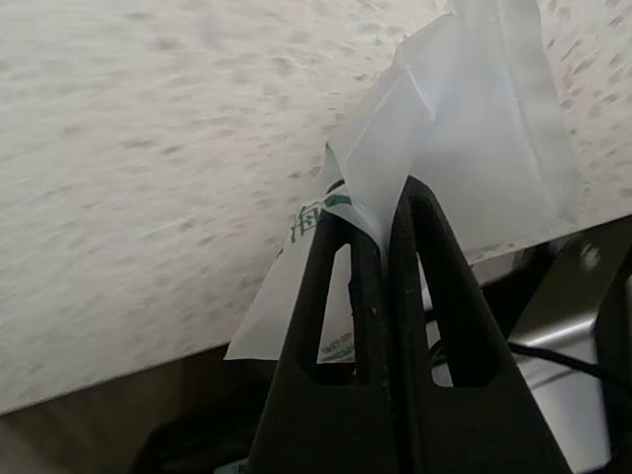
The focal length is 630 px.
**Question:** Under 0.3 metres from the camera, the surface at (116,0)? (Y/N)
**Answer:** Y

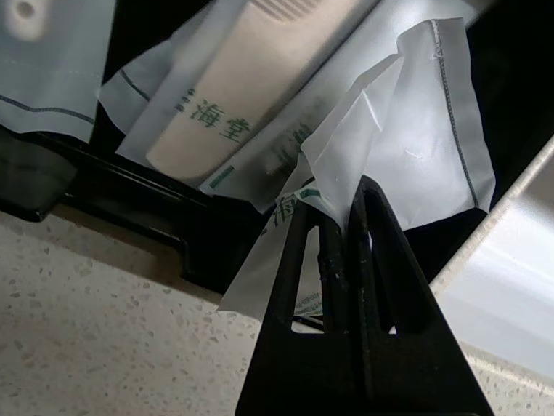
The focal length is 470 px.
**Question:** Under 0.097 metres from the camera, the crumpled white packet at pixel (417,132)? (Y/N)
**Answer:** N

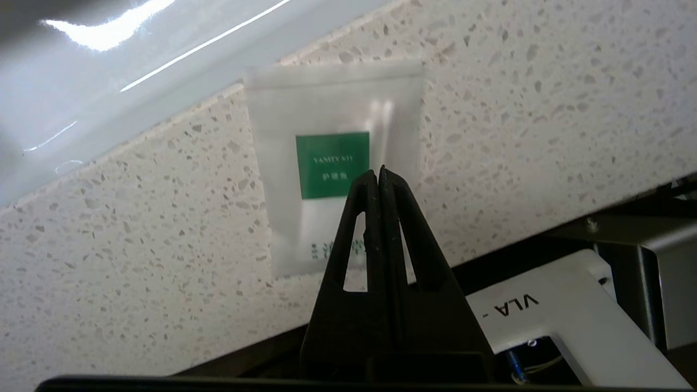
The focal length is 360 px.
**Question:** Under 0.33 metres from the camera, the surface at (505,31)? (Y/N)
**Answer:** Y

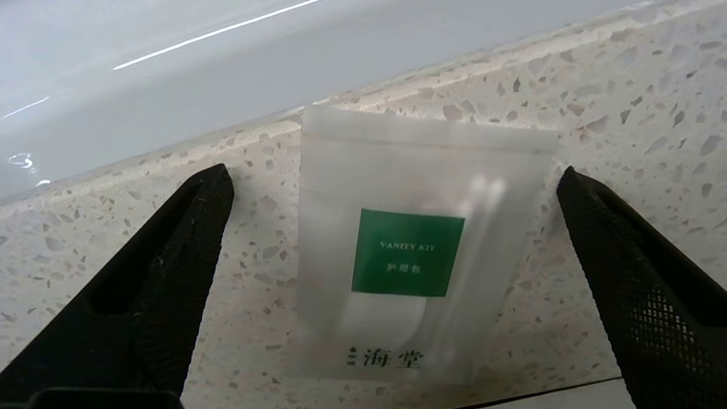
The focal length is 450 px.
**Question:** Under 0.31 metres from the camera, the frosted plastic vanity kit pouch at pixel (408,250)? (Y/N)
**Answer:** Y

